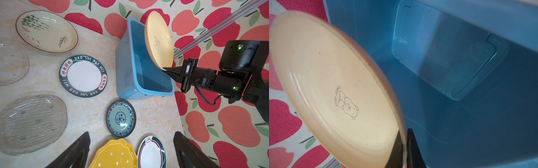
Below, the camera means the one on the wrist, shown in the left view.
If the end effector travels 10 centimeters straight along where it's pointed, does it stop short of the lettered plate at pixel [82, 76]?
yes
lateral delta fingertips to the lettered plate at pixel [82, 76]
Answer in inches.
left 8
